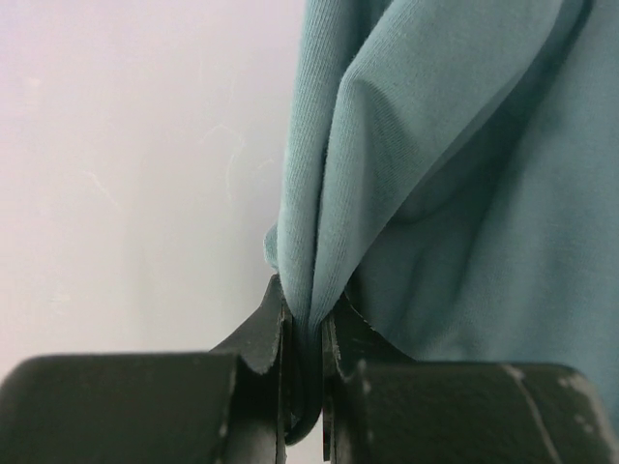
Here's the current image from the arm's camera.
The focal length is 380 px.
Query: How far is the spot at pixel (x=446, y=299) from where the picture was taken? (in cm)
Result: Around 16.6 centimeters.
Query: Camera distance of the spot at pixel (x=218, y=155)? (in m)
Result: Around 0.199 meters.
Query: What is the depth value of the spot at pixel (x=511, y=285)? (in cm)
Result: Around 16.1 centimeters.
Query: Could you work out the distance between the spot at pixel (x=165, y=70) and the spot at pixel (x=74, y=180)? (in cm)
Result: Around 6.9 centimeters.
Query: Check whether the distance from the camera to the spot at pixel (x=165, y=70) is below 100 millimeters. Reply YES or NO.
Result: NO.
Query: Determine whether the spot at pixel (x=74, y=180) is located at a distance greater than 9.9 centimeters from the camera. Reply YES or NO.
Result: YES.
